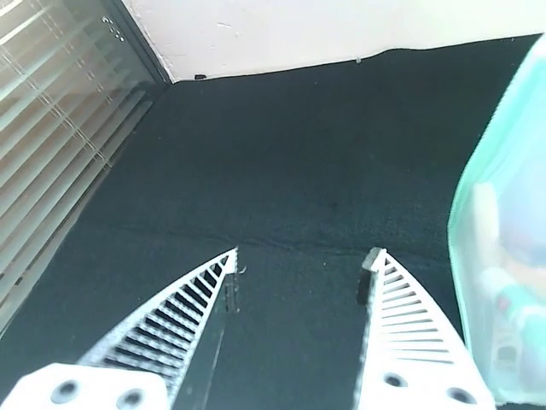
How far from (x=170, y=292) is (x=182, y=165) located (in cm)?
46.6

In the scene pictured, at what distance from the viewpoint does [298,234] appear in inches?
15.95

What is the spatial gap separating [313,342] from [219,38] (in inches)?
20.38

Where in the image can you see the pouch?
(503, 257)

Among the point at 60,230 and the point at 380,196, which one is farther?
the point at 60,230

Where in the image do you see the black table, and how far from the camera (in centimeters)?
(281, 163), 48.2 centimeters

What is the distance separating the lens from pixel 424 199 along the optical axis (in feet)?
1.229

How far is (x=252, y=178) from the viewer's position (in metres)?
0.484

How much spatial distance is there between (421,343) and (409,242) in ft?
0.915

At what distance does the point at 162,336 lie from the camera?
9.4 cm

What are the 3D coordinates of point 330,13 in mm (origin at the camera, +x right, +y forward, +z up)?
(82, 550, 272)

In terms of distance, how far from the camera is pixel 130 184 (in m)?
0.573

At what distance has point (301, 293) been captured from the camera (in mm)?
361

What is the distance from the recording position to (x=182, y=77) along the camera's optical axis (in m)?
0.739

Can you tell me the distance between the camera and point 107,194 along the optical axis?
577mm

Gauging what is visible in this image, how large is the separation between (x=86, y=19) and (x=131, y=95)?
140 millimetres

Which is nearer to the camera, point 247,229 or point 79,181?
point 247,229

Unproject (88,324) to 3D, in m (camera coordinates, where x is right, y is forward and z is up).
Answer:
(-0.206, 0.431, -0.133)
